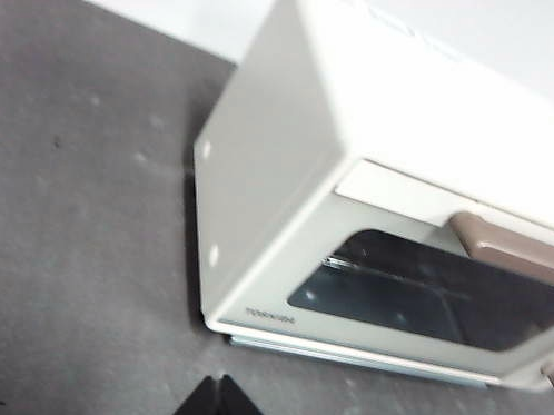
For the fingertips to be even with the tan handle at [491, 244], the arm must advance 15.1 centimetres.
Taken left-right from the claw, the tan handle at [491, 244] is located 14.3 centimetres right.
